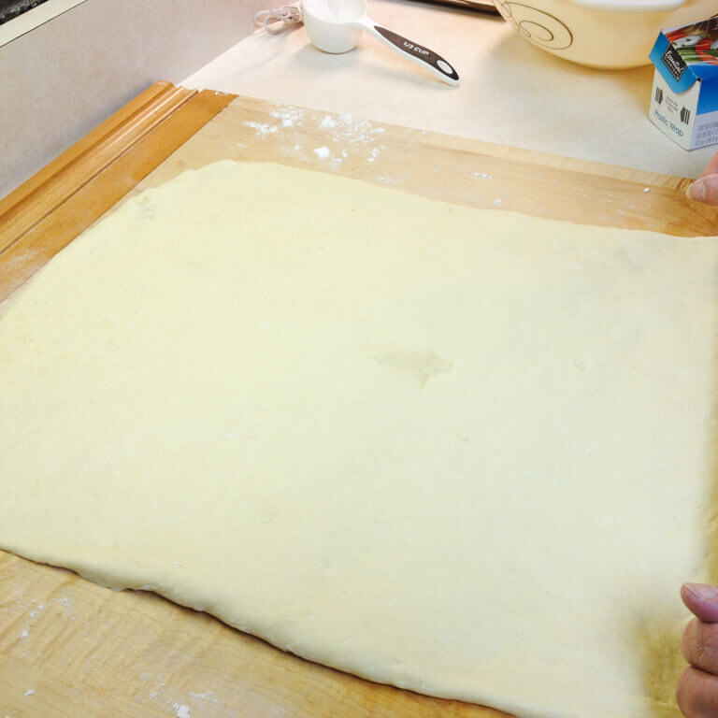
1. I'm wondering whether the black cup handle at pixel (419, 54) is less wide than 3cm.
yes
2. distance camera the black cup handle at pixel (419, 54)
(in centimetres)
97.7
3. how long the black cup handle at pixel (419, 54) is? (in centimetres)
9.1
